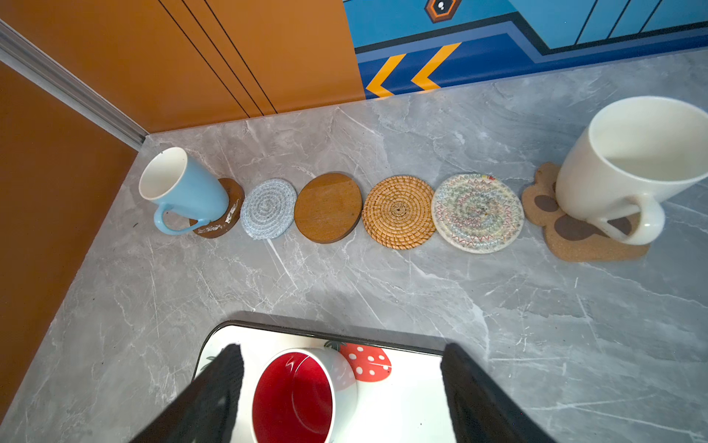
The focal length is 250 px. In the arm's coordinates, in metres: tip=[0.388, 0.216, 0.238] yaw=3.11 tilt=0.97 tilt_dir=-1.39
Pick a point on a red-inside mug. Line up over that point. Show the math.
Red-inside mug: pixel (295, 399)
Where the gripper would land: (399, 351)
Offset right in the image: about -0.123 m
Offset up in the image: about -0.045 m
Image right, in the arm's axes = (cos(yaw), sin(yaw)) = (cos(3.11), sin(3.11)) = (-1.000, 0.032)
Image up, in the arm's axes = (-sin(yaw), cos(yaw)) = (-0.032, -1.000)
Move = offset right * image right + offset up * image up = -0.123 * (-1.000, 0.032) + (-0.045) * (-0.032, -1.000) = (0.124, 0.041) m
New position = tip + move = (0.388, 0.216) + (0.124, 0.041) = (0.512, 0.257) m
Distance to move = sqrt(0.124^2 + 0.041^2) = 0.131 m
Already lined up (within 0.02 m)? 0.131 >= 0.02, so no
